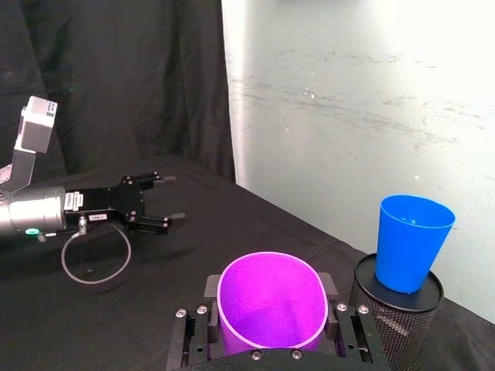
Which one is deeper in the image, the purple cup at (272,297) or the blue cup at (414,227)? That's the blue cup.
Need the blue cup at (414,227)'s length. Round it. Roughly 10 cm.
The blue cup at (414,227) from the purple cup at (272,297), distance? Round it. Estimated: 16 cm.
